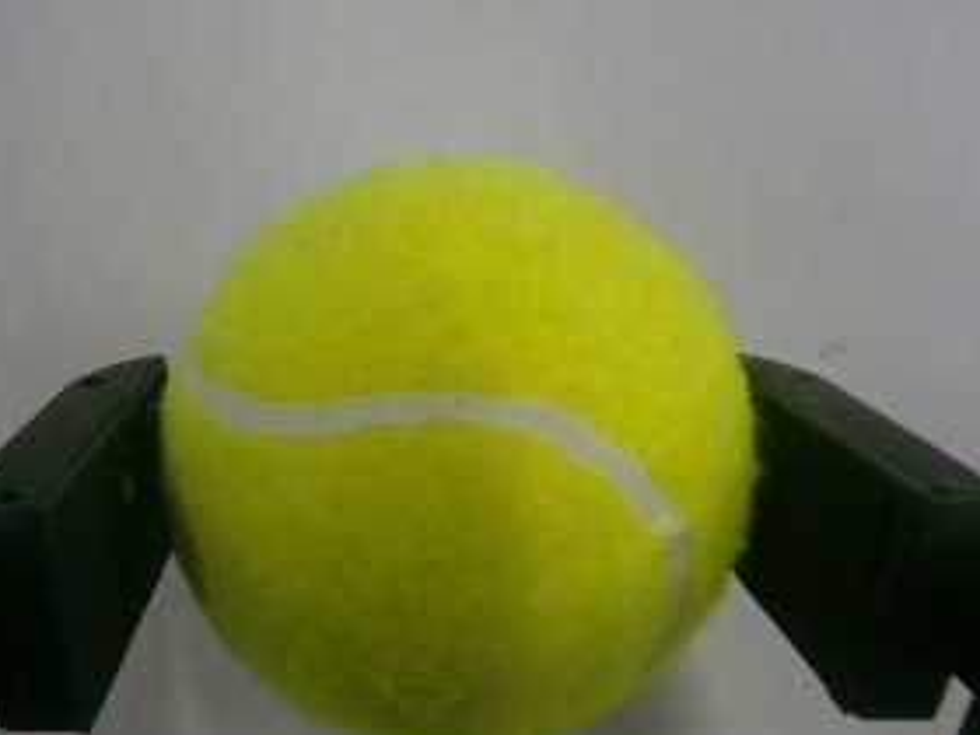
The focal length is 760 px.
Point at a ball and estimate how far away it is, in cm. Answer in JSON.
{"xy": [460, 463], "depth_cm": 6.3}
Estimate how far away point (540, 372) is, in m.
0.064
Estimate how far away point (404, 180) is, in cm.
7.4
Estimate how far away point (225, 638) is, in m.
0.078
